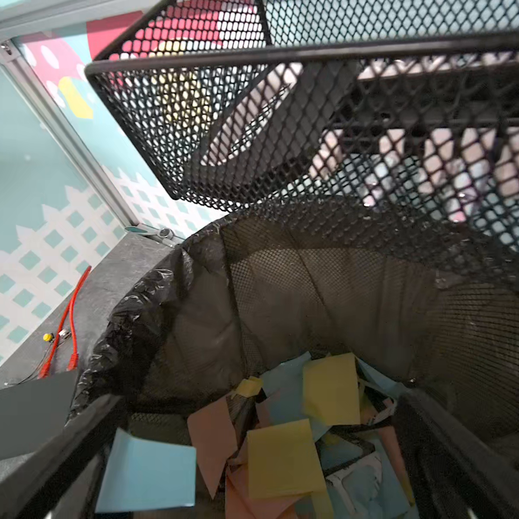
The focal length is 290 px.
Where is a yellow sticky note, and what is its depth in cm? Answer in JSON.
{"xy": [285, 467], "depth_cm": 31.3}
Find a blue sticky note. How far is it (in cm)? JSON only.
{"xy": [287, 370], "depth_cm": 38.8}
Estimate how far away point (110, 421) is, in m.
0.087
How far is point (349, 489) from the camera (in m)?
0.305
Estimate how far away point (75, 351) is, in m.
0.526
